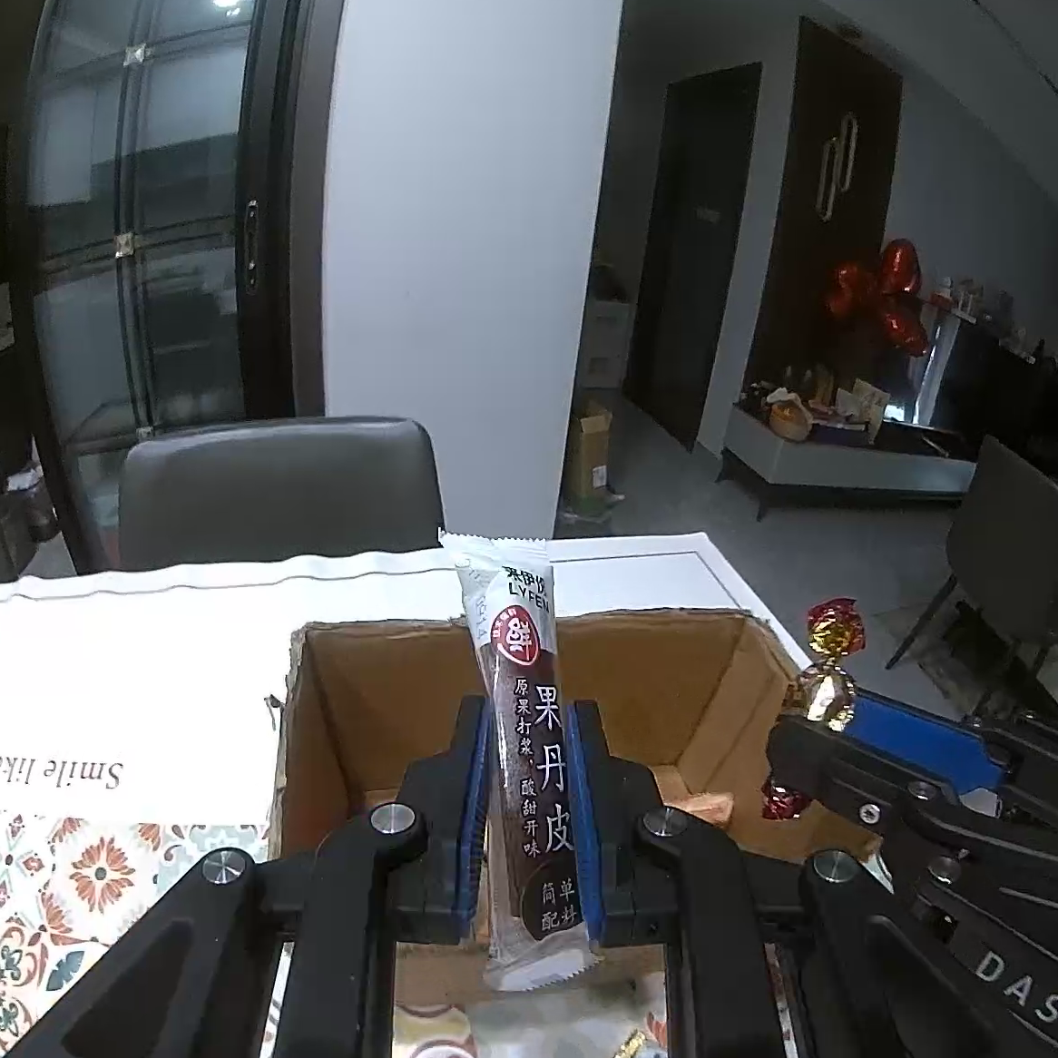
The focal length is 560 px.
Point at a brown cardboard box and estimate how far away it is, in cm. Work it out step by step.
Position in the image: (587, 446)
Endpoints: (585, 504), (590, 399)
Span in the image = sqrt((590 - 585)^2 + (504 - 399)^2) = 105 px
True span ≈ 28.9 cm
Distance from the camera = focal length * true span / span in the image = 560 * 28.9 / 105 = 154.1 cm
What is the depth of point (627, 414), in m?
3.12
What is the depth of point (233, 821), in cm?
29.9
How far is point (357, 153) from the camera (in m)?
0.85
